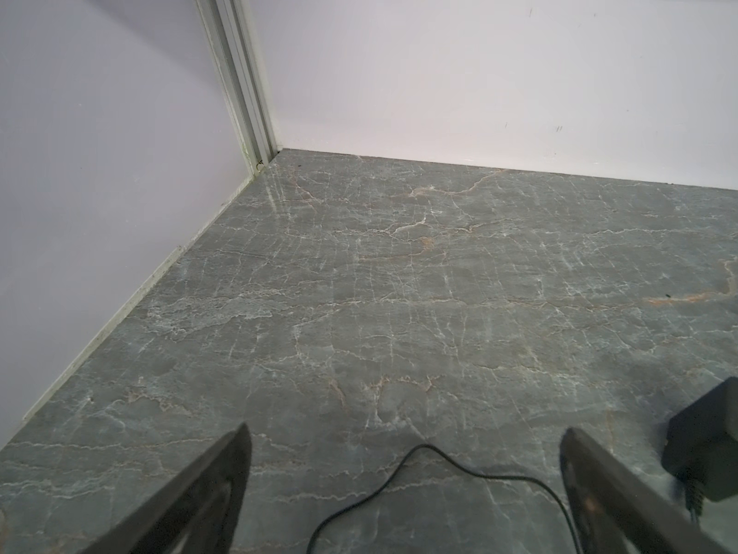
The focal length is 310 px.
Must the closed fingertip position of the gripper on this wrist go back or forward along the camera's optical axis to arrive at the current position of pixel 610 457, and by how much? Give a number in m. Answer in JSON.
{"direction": "back", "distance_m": 0.019}

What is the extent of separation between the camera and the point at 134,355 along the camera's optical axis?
23.4 cm

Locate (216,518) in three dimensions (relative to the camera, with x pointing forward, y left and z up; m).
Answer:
(0.086, 0.039, -0.058)

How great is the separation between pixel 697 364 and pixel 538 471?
0.467 feet

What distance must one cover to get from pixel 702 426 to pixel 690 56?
0.36m

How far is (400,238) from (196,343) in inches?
7.27

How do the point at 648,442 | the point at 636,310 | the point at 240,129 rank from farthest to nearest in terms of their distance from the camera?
the point at 240,129 → the point at 636,310 → the point at 648,442

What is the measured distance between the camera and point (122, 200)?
0.30m

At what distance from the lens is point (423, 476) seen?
0.17 m

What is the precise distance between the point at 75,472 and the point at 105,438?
0.02 metres

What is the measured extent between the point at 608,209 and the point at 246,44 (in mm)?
452

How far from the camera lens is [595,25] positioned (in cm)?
29.8

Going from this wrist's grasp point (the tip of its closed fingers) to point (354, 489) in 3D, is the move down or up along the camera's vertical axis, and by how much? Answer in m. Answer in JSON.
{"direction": "down", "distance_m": 0.055}

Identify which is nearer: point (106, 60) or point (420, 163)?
point (106, 60)

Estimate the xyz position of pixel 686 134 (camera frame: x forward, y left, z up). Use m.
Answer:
(0.327, -0.371, 0.155)

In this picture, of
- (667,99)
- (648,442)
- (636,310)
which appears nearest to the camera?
(648,442)

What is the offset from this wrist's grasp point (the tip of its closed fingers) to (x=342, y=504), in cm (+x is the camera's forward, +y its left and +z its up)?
(6.8, 2.0, -5.9)

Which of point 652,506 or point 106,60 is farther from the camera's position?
point 106,60

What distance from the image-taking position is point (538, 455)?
16.7cm

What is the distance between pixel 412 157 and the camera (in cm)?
41.8

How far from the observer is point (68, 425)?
204 mm

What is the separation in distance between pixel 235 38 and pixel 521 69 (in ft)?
1.09

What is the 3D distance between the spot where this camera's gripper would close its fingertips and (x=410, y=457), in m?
0.09

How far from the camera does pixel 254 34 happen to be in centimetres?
38.4

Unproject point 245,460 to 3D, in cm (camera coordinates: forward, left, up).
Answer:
(9.7, 3.6, -5.1)

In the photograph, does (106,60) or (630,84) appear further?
(630,84)

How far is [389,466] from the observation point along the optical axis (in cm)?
17.2
